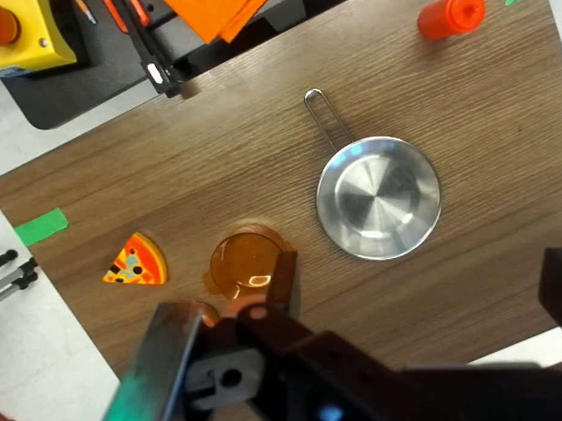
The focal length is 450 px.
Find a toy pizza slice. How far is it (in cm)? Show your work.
Location: (139, 261)
Edge pixels: (134, 284), (137, 233)
Apparent size = sqrt((137 - 134)**2 + (284 - 233)**2) = 51 px
True size ~ 5.9 cm
Depth = focal length * true size / apparent size = 450 * 5.9 / 51 = 52.1 cm
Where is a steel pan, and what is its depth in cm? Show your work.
Location: (379, 196)
Edge pixels: (320, 177), (431, 165)
Apparent size = sqrt((431 - 320)**2 + (177 - 165)**2) = 112 px
True size ~ 12.1 cm
Depth = focal length * true size / apparent size = 450 * 12.1 / 112 = 48.6 cm
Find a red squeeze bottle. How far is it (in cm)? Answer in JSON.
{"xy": [449, 17], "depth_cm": 37.3}
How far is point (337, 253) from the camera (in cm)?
52.1
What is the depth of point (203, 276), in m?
0.48
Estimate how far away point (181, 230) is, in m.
0.51
